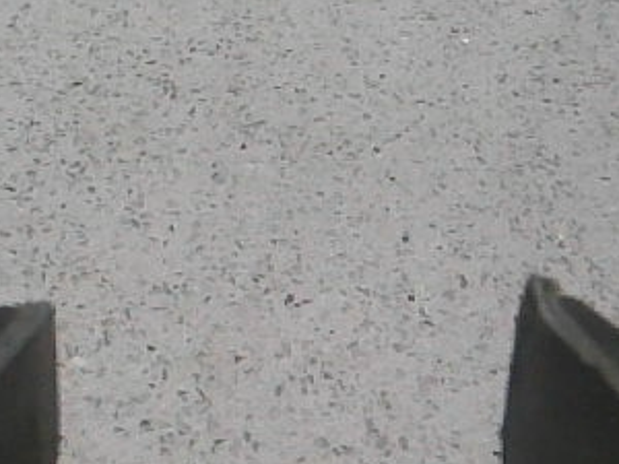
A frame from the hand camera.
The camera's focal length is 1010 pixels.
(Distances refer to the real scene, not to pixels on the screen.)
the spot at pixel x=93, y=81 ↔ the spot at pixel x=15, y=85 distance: 2.3cm
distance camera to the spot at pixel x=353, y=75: 32.7cm
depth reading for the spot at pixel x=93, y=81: 30.6cm
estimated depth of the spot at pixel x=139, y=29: 32.3cm
